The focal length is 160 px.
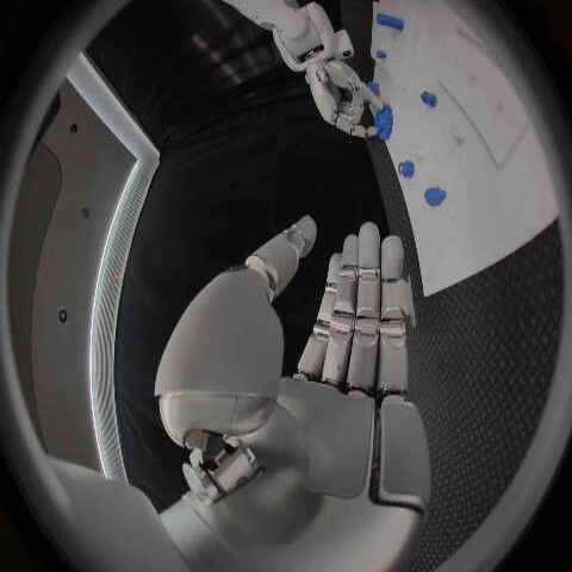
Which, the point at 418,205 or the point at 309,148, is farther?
the point at 309,148

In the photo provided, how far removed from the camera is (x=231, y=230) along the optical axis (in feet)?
2.57

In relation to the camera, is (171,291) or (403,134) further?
(171,291)

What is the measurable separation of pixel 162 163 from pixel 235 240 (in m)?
1.43

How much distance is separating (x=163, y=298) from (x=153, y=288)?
145 mm

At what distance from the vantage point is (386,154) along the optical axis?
0.28 m

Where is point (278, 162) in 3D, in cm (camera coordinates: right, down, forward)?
(-6.7, -56.1, 83.6)

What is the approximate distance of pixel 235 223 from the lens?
78.9cm

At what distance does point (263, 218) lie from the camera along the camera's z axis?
76.1cm

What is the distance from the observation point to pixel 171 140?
1.16m

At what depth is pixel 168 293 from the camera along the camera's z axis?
2.546ft

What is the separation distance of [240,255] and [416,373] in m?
0.73

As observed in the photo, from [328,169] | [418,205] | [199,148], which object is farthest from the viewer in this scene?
[199,148]

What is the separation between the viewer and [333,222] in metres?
0.68

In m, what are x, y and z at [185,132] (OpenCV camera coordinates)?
(-1.034, -1.198, 1.129)

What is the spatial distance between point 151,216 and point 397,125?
62.57 inches

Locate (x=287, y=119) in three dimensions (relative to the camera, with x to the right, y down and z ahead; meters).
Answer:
(-0.015, -0.935, 0.927)

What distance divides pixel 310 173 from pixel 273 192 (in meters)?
0.21

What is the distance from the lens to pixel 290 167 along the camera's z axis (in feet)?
2.65

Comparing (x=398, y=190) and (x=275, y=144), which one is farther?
(x=275, y=144)

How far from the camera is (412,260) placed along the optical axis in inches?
9.04

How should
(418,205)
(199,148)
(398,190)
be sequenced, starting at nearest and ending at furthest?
1. (418,205)
2. (398,190)
3. (199,148)

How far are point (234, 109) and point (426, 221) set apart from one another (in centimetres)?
159.8
